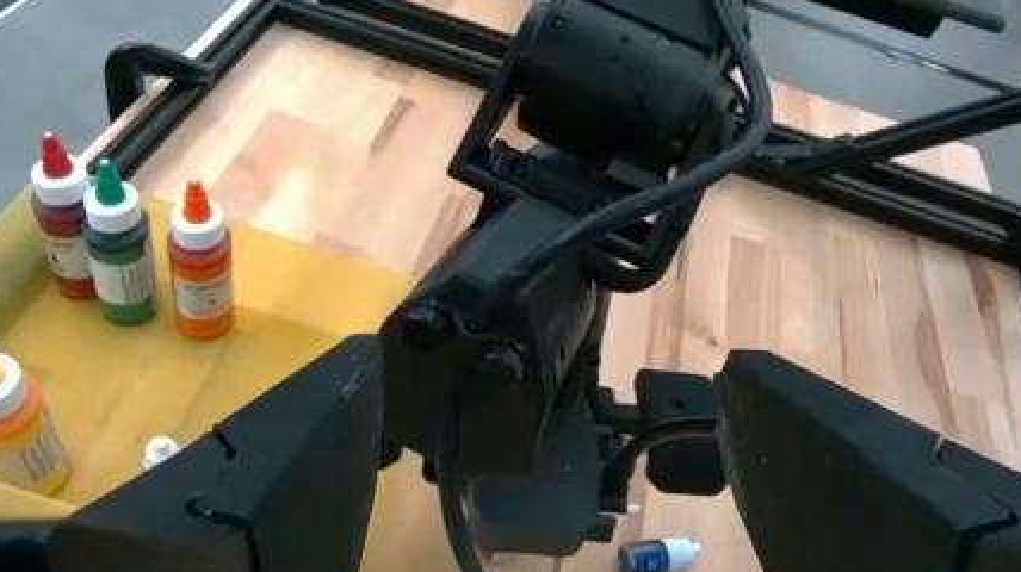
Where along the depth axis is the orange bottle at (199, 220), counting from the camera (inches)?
16.4 inches

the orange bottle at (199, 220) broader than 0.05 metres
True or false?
false

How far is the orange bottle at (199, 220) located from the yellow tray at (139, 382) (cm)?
11.2 centimetres

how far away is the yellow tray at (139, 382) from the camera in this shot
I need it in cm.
45.2 centimetres

